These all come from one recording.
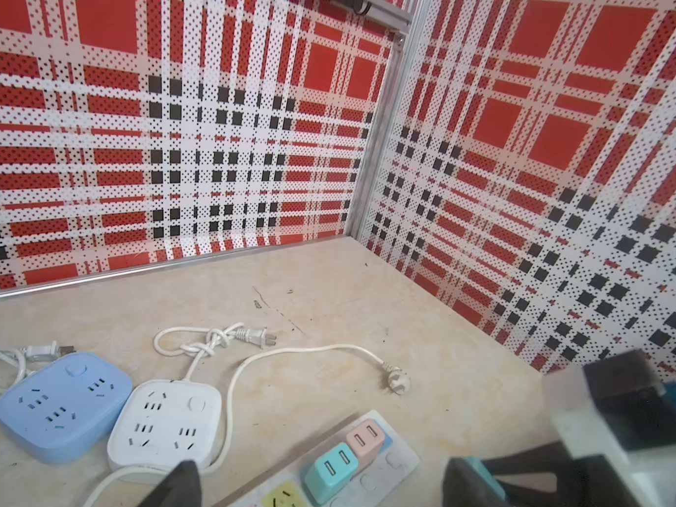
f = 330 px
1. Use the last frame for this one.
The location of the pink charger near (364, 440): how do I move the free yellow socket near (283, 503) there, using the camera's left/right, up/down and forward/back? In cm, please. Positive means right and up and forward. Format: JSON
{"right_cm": 7.8, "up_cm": 4.8, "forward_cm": 1.8}
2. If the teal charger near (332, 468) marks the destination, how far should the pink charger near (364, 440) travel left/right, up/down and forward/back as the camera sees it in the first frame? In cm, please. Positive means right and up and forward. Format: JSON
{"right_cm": -3.3, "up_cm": -1.2, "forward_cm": -2.9}
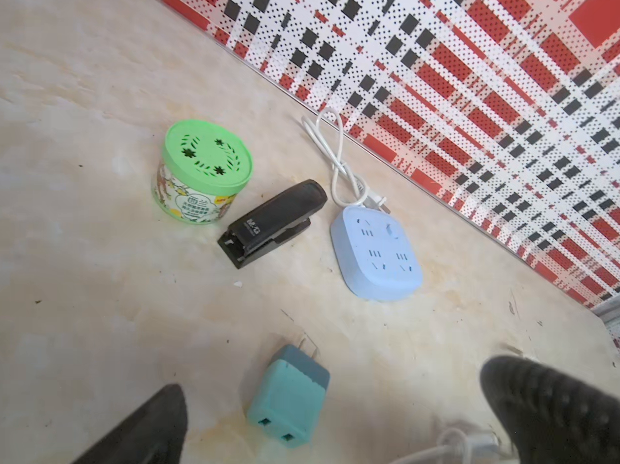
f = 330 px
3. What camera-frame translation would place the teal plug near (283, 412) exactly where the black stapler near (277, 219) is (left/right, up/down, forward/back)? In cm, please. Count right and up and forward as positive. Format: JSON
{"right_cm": -1.9, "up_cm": 11.2, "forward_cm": 7.1}
